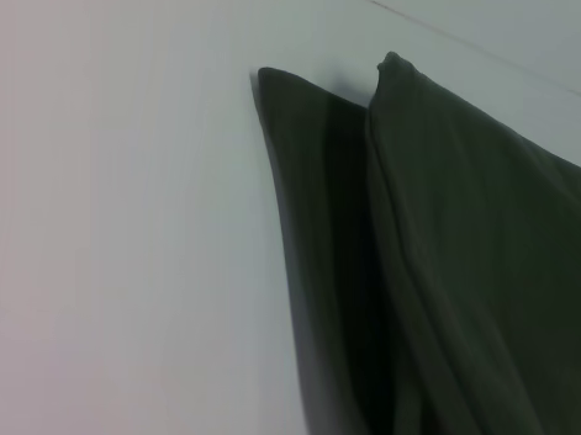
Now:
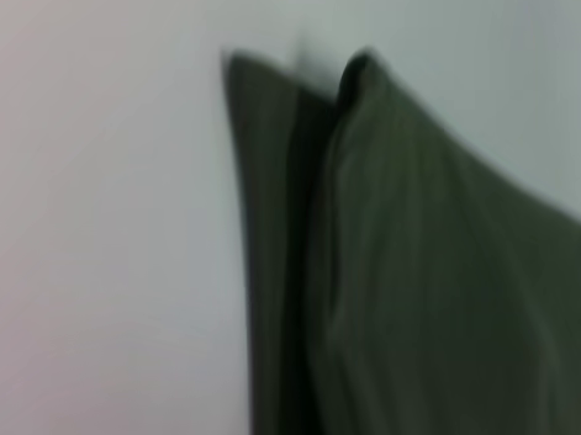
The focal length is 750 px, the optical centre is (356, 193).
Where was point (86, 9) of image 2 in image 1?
out of view
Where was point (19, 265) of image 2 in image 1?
out of view
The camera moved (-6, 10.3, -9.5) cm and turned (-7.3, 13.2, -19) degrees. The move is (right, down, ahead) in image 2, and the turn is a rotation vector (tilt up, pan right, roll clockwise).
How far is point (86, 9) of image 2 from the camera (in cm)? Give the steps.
In image 1: out of view, so can't triangulate
Estimated depth ≈ 20.7 cm
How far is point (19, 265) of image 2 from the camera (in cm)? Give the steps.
In image 1: out of view, so can't triangulate
Estimated depth ≈ 17.5 cm
